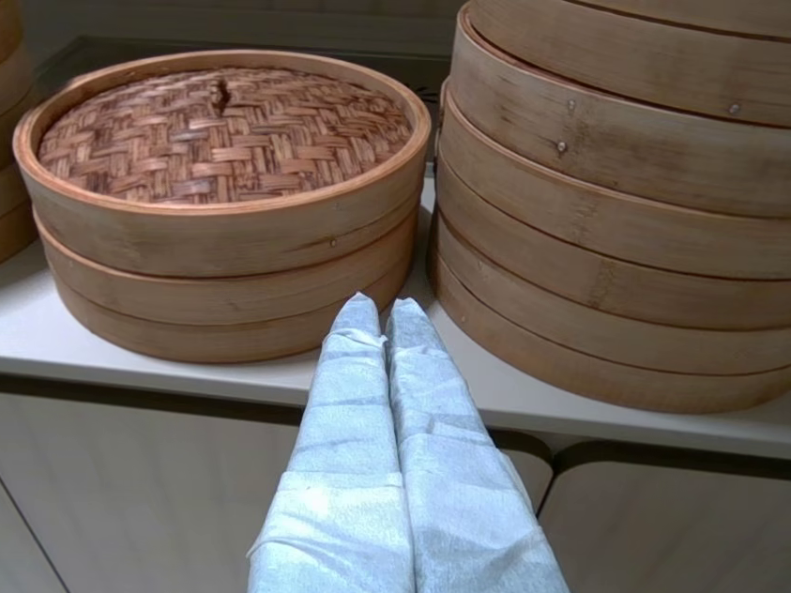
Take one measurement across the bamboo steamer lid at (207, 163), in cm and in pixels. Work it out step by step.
Actual size ≈ 23.7 cm
Opposite edges: (20, 163), (423, 163)
Apparent size = 423 - 20 = 403 px
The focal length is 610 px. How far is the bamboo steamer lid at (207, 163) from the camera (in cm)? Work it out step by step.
Depth = focal length * actual size / apparent size = 610 * 23.7 / 403 = 35.9 cm
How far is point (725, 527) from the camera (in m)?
0.396
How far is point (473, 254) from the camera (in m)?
0.363
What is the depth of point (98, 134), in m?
0.387
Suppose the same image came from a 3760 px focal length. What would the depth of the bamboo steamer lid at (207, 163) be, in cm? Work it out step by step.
Depth = focal length * actual size / apparent size = 3760 * 23.7 / 403 = 221.1 cm
